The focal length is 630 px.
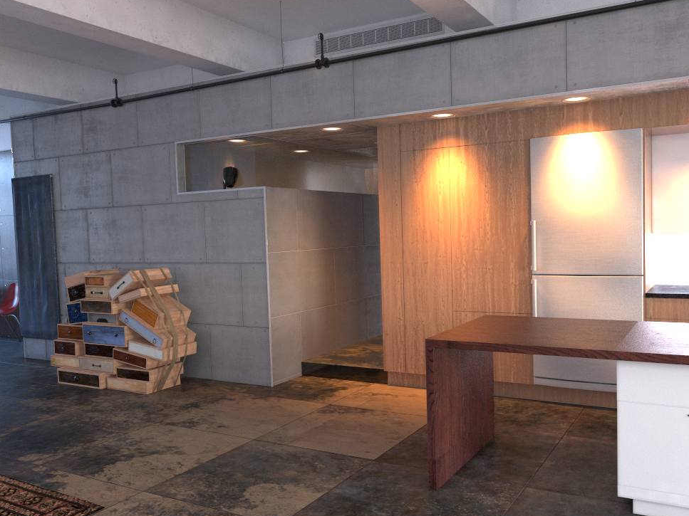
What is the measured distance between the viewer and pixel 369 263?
8626 mm

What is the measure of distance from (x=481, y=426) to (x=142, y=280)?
13.0 feet

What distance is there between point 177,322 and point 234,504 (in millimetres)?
3406

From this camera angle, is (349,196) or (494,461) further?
(349,196)

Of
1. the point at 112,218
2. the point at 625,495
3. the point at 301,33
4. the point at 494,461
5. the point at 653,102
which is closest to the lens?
the point at 625,495

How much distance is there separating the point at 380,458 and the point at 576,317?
2.25 m

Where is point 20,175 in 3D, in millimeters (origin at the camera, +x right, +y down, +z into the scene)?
(-4442, -1133, 8940)

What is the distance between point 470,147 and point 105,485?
4178mm

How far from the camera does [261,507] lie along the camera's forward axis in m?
3.82

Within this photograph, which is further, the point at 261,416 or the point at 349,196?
the point at 349,196

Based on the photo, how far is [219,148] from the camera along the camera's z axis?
23.5 feet

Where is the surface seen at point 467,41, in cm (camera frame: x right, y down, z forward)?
(107, -188, 546)

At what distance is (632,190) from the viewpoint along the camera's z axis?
522 cm

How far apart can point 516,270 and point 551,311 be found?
19.5 inches

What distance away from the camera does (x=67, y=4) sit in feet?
17.5

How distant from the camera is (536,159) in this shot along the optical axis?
564cm

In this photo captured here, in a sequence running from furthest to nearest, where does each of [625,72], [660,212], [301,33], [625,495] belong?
1. [301,33]
2. [660,212]
3. [625,72]
4. [625,495]

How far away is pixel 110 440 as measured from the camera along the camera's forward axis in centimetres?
524

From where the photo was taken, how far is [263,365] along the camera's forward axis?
6.86 meters

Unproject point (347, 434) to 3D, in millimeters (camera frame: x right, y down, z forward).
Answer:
(25, 1433, 5104)

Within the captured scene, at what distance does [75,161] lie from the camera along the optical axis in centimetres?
831

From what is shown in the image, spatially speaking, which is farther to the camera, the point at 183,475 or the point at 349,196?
the point at 349,196

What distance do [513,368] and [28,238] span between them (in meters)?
6.75
